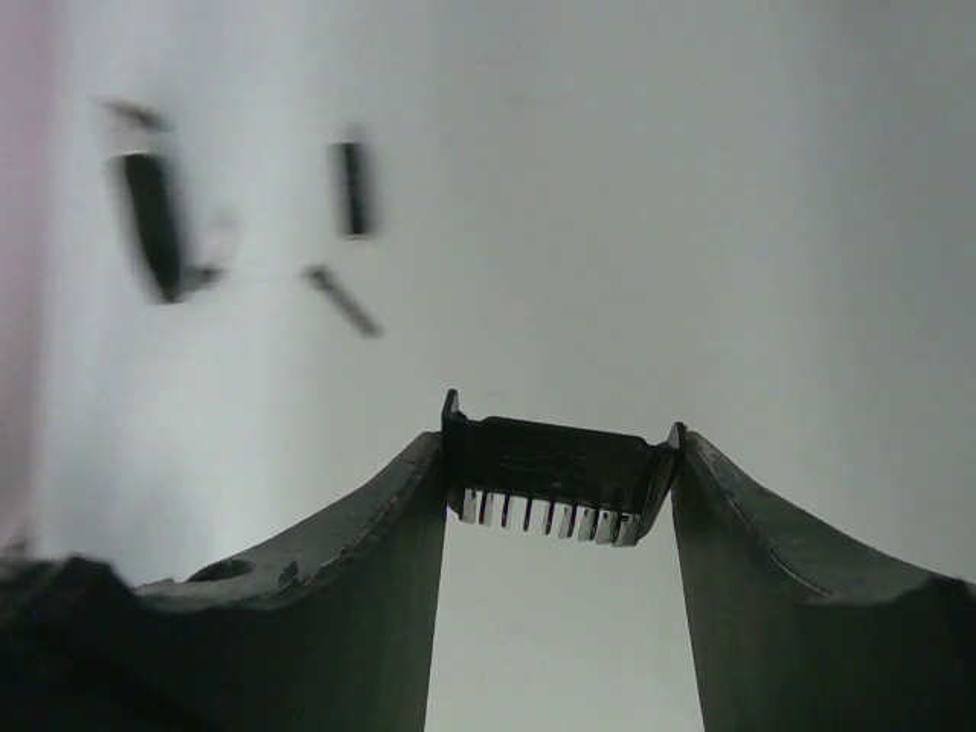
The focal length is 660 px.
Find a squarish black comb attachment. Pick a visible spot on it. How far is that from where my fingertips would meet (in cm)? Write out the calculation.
Where the fingertips would meet: pixel (564, 444), depth ≈ 14.9 cm
Squarish black comb attachment: pixel (568, 481), depth ≈ 13.1 cm
Ahead = object depth - fingertip depth = 13.1 - 14.9 = -1.8 cm
Right of the fingertips ≈ 0.1 cm
Down from the fingertips ≈ 0.5 cm
Distance = √(ahead² + right² + down²) = √((-1.8)² + 0.1² + 0.5²) = 1.9 cm
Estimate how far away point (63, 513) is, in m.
0.64
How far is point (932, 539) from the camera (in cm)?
30.6
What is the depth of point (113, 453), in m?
0.60
